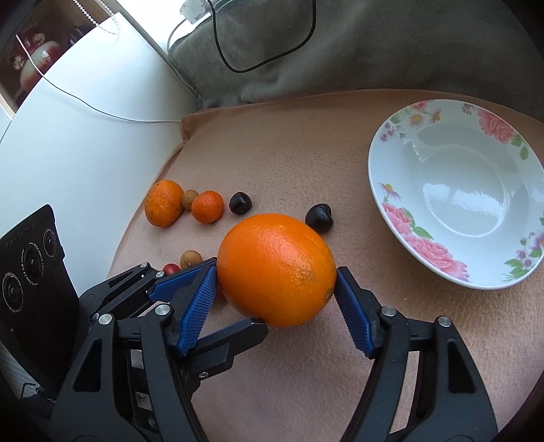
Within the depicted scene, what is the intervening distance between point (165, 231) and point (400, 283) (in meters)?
0.307

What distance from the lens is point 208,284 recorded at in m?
0.101

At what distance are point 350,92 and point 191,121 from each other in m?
0.332

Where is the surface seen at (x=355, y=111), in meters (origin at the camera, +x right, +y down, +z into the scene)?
(0.101, -0.128, 0.222)

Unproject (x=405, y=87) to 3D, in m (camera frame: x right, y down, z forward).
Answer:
(0.158, -0.152, 0.178)

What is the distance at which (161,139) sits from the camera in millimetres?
389

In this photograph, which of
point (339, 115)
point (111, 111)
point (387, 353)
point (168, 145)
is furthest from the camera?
point (168, 145)

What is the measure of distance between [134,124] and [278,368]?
0.461 m

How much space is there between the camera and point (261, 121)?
310 millimetres

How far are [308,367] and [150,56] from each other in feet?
1.848

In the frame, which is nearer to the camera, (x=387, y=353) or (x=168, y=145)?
(x=387, y=353)

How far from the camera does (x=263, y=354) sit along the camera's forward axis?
0.137m

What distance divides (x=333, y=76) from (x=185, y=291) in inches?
10.59

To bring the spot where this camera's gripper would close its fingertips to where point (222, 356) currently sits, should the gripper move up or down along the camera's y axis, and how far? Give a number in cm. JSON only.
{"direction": "down", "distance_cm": 2.5}

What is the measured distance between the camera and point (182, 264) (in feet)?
0.674

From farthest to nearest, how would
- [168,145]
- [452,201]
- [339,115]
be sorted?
[168,145] > [339,115] > [452,201]

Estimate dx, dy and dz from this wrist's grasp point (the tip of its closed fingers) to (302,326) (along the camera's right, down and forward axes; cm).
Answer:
(2.1, 4.5, 0.8)

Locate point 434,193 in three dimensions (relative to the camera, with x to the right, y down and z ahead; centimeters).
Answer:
(13.0, -1.8, 13.1)

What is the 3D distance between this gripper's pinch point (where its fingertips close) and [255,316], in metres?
0.037

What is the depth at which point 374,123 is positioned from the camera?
0.654 feet

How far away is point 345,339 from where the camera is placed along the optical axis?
0.118 meters

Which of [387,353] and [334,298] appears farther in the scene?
[334,298]

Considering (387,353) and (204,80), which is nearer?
(387,353)

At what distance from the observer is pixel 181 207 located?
0.947 feet

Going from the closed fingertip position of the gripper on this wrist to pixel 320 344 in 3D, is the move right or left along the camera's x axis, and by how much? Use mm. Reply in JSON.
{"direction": "right", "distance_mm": 32}

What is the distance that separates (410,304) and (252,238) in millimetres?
113

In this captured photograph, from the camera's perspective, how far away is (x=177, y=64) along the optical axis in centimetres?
31.8
